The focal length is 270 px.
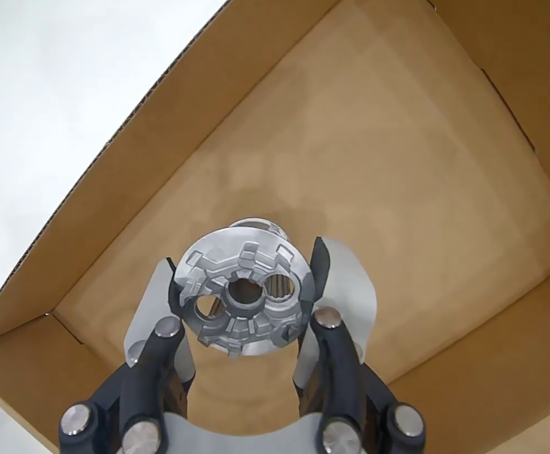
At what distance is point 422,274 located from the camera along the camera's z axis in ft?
0.517

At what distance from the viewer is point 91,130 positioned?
0.506 ft

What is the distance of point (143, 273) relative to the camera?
17.0 centimetres

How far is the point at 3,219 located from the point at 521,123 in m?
0.330

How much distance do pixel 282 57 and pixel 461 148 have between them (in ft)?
0.357

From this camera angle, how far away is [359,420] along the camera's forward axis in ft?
0.197

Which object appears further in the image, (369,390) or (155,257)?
(155,257)

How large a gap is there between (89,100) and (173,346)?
0.510 ft

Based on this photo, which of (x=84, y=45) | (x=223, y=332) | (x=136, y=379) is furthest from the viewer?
(x=84, y=45)

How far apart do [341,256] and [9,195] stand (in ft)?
0.727

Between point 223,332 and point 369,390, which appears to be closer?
point 369,390

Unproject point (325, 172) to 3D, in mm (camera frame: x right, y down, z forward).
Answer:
(27, -29, 151)

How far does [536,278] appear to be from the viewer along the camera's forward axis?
0.156 meters

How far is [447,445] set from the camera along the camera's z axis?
0.132 metres

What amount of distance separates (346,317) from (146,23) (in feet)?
0.579

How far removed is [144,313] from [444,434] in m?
0.168

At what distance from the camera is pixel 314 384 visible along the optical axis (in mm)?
76

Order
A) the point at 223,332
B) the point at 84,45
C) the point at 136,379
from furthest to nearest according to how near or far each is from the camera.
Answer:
the point at 84,45
the point at 223,332
the point at 136,379

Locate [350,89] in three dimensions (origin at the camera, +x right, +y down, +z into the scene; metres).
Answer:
(0.040, -0.072, 0.146)

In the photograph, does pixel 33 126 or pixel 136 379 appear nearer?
pixel 136 379

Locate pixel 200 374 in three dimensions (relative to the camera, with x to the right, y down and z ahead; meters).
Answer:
(-0.055, 0.108, 0.185)

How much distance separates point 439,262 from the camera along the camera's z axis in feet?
0.510

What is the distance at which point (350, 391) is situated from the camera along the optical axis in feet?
0.213
